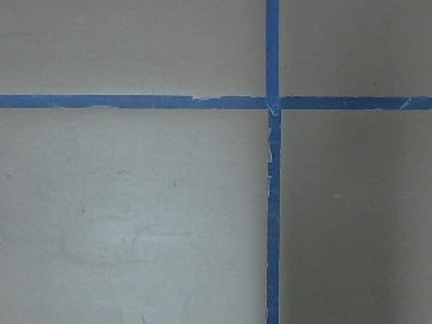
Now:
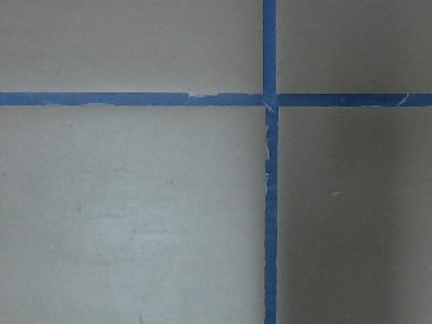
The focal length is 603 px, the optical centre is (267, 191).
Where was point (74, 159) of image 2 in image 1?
[78, 161]
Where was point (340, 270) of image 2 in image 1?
[342, 272]
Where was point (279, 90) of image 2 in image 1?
[281, 93]
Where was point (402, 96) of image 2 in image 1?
[404, 100]
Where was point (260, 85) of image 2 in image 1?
[263, 88]
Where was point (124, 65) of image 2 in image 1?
[128, 68]
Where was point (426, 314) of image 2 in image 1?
[427, 316]
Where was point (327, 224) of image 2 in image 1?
[329, 226]
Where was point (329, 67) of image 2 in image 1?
[332, 70]
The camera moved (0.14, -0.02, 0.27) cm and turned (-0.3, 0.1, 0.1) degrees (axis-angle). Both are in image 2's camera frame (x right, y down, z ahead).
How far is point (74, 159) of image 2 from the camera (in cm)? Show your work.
Match in image 1: (78, 161)
Lens distortion: small
With the camera's turn undone = (78, 161) rotated by (0.3, -0.1, -0.1) degrees = (77, 158)
Shift in x = 77 - 74 = 3 px, too small to triangulate
Depth by eye ~ 47.3 cm
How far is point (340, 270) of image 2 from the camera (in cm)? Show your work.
Match in image 1: (342, 272)
Lens distortion: small
With the camera's turn undone = (342, 272) rotated by (0.3, -0.1, -0.1) degrees = (341, 269)
Shift in x = 341 - 340 = 1 px, too small to triangulate
Depth by eye ~ 49.4 cm
